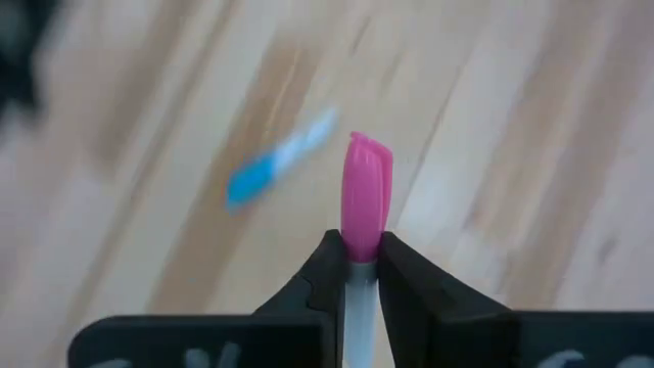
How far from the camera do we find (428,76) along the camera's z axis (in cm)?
22.7

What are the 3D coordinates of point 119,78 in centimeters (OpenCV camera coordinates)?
(-14.0, -7.2, 22.1)

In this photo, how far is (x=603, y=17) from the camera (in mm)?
232

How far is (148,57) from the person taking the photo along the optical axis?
222 millimetres

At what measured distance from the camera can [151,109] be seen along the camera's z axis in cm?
22.1

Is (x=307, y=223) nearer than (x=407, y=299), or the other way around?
(x=407, y=299)

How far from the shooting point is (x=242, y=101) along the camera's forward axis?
22.3cm

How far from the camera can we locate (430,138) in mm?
225

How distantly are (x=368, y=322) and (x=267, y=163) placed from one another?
141mm

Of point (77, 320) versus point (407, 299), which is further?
point (77, 320)

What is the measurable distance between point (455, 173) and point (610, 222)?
4.48 inches

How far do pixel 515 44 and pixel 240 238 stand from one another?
0.759 ft

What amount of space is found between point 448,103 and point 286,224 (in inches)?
5.39

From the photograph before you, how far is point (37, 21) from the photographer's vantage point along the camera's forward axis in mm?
220

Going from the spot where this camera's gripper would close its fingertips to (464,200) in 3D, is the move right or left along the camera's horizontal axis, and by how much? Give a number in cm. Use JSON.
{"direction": "right", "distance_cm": 8.2}

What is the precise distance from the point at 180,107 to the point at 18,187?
0.118 meters

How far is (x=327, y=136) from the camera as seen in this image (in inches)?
8.79

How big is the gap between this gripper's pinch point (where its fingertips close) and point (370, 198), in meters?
0.022

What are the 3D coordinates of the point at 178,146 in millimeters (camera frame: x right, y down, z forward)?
(-99, -26, 220)

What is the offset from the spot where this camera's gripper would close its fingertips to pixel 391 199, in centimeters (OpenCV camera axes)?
(3.3, -0.9, 11.3)

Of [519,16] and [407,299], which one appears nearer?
[407,299]

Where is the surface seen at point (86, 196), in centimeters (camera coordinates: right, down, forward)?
(-15.9, 0.7, 21.8)

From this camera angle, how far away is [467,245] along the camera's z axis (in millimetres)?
223

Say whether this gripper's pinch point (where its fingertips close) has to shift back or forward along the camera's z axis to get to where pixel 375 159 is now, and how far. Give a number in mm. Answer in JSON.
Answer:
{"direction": "back", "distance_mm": 18}

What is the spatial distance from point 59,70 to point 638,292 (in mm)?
420
